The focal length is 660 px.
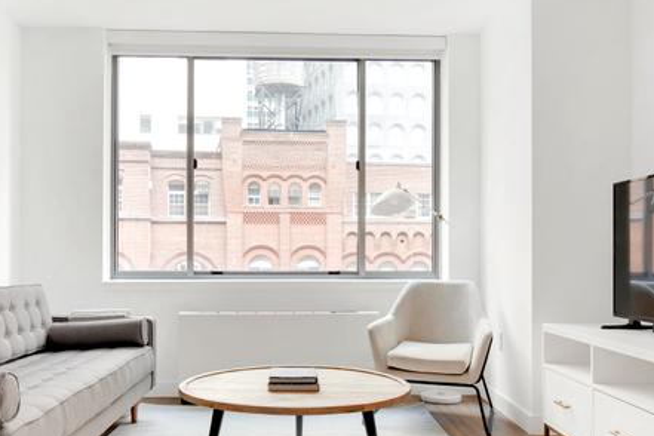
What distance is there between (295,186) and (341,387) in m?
2.50

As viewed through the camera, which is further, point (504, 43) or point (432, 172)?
point (432, 172)

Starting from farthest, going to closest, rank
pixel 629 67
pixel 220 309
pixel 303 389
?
pixel 220 309 > pixel 629 67 > pixel 303 389

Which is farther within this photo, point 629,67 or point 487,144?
point 487,144

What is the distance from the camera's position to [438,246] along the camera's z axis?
516 centimetres

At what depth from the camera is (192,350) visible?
14.9 ft

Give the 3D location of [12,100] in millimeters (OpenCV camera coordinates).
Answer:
(-2165, -811, 4485)

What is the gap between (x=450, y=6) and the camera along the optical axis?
4528mm

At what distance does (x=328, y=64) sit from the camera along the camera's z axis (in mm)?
5206

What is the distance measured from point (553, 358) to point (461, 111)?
6.86 ft

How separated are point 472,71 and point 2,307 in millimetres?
3583

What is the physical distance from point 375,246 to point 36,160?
2.58 meters

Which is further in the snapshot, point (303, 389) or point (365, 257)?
point (365, 257)

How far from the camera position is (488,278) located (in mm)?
4722

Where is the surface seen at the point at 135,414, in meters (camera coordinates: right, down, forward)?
(-1.14, 1.17, 3.82)

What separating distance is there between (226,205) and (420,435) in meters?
2.29

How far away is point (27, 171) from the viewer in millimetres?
4629

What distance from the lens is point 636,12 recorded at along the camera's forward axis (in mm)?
3931

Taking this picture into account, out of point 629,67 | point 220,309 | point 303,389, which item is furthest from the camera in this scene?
point 220,309

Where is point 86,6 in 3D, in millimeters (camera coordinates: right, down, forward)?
(-1582, -1385, 4357)

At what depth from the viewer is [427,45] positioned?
200 inches

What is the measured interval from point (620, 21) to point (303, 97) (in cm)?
220

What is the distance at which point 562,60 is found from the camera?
394cm
